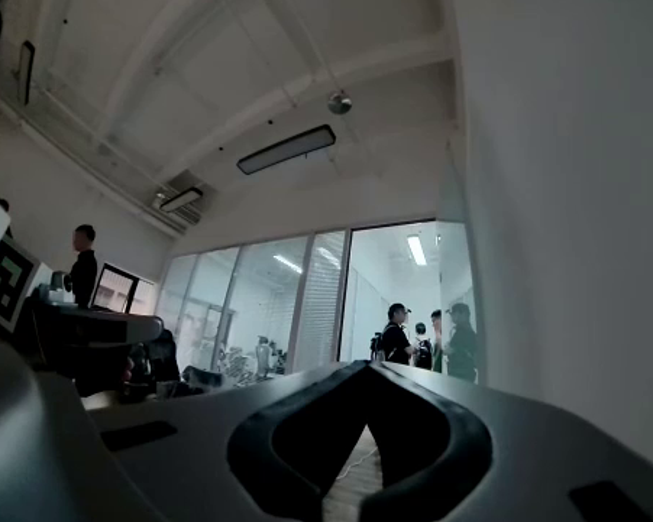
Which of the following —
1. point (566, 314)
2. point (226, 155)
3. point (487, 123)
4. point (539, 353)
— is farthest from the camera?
point (226, 155)

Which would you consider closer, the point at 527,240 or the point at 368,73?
the point at 527,240

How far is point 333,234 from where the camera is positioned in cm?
234.3

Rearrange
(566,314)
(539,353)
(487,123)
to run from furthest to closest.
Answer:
(487,123), (539,353), (566,314)

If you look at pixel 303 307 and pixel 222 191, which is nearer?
pixel 303 307

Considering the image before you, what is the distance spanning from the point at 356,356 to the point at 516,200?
3.10m

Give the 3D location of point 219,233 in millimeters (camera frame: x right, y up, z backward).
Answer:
(-1793, 445, -3584)

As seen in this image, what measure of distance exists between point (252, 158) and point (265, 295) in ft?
4.89

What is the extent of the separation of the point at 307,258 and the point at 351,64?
2.07m

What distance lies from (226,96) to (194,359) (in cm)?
341.6

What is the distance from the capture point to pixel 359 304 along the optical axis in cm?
354.3

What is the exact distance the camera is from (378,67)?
1.63m

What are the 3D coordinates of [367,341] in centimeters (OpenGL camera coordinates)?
(64.5, -136.4, -349.7)

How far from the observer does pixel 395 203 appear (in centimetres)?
207.8

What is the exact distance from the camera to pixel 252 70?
1.99m

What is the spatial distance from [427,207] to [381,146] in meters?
1.19

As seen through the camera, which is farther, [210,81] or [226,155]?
[226,155]

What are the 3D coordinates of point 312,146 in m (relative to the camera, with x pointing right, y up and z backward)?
(-0.165, 1.066, -1.933)

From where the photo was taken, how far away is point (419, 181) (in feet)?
6.68

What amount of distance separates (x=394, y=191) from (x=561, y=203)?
1969 millimetres

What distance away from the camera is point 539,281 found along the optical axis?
409 mm

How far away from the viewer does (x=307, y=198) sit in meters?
2.77

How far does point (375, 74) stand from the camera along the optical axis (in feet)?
5.60
